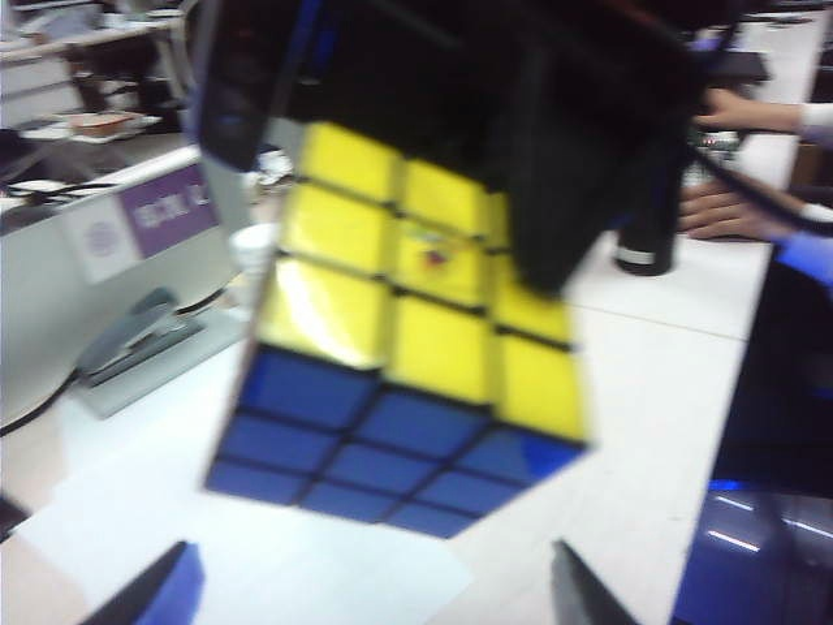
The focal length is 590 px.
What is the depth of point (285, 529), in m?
0.443
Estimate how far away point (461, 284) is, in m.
0.105
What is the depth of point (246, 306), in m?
0.721
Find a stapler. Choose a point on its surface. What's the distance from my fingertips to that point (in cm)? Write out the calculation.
Where the fingertips would meet: at (369, 551), depth ≈ 9.5 cm
Stapler: at (151, 328), depth ≈ 64.5 cm
Forward = object depth − fingertip depth = 64.5 − 9.5 = 55.0 cm
Right of the fingertips ≈ -29.0 cm
Down from the fingertips ≈ -2.2 cm
Total distance = √(forward² + right² + down²) = √(55.0² + (-29.0)² + (-2.2)²) = 62.2 cm
